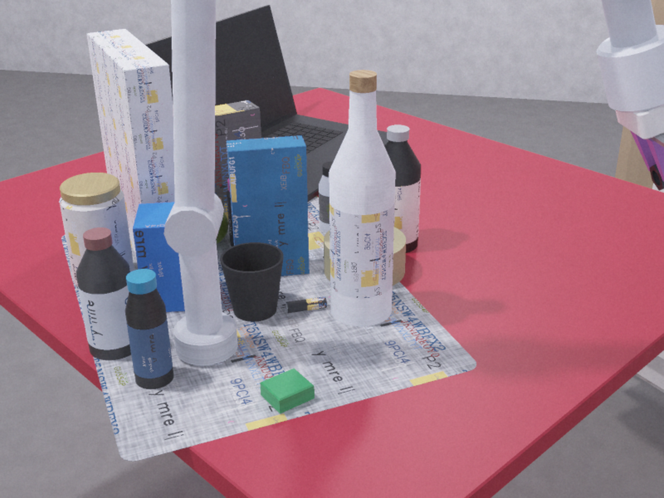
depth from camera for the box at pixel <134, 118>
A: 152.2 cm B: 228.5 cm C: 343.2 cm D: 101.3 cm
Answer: D
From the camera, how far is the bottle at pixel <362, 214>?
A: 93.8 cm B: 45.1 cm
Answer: A
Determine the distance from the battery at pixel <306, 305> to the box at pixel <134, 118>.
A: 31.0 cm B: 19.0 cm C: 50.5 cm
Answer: A
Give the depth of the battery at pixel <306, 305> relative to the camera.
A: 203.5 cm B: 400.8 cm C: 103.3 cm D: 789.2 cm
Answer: C
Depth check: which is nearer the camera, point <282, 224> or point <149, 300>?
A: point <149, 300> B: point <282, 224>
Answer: A
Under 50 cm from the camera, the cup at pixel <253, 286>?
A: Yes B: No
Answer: B
